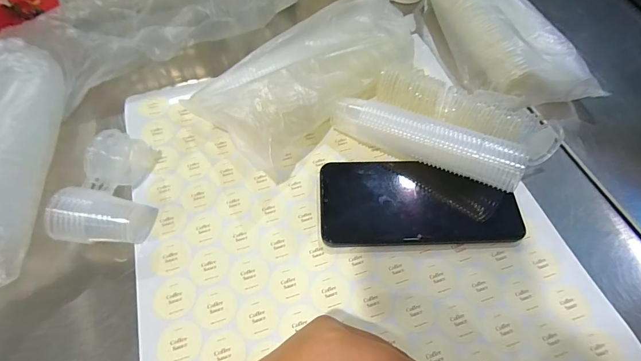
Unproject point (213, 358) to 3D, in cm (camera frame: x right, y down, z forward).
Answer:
(-7.1, 11.9, 23.7)

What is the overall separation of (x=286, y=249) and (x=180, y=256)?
0.082 meters

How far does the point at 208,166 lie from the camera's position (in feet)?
1.047

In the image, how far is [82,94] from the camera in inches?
14.13

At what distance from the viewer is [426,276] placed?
0.859ft

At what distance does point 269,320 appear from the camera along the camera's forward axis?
25.0 centimetres

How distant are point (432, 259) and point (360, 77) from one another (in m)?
0.176

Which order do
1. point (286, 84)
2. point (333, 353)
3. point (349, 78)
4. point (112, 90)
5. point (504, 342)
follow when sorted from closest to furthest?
point (333, 353) → point (504, 342) → point (286, 84) → point (349, 78) → point (112, 90)

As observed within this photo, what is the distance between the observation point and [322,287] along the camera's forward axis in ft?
0.852

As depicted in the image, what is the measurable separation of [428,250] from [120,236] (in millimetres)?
235

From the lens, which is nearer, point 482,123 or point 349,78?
point 482,123

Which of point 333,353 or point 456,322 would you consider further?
point 456,322

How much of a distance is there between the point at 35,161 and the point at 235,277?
0.632 ft

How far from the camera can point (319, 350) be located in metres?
0.174

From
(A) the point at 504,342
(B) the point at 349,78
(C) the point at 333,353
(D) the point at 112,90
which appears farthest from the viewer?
(D) the point at 112,90

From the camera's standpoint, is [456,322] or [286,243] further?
[286,243]

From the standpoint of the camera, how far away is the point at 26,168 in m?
0.285

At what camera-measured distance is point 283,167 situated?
31.4 centimetres

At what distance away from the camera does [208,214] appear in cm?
29.4

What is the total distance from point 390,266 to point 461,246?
0.197ft

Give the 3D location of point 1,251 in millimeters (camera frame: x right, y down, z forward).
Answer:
(-220, 49, 253)

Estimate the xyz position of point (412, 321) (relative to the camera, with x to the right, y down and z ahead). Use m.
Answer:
(0.066, 0.100, 0.246)

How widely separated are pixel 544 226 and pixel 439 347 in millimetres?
135
